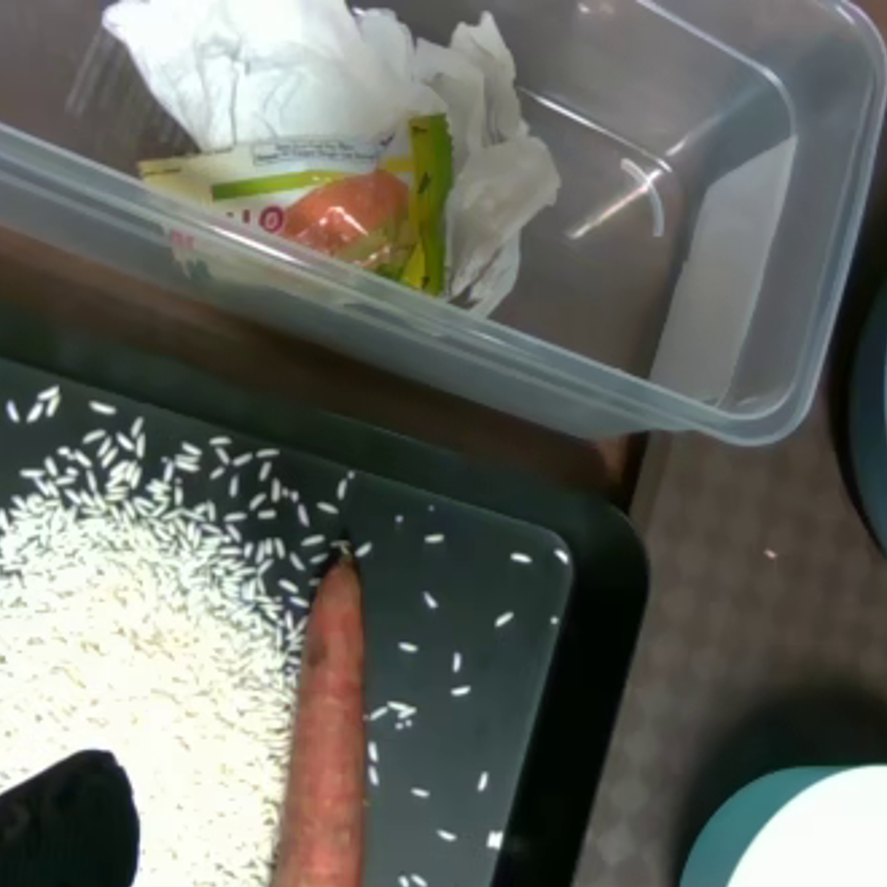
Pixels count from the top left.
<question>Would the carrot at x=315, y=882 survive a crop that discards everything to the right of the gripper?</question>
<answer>yes</answer>
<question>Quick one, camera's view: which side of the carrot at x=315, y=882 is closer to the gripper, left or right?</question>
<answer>right</answer>
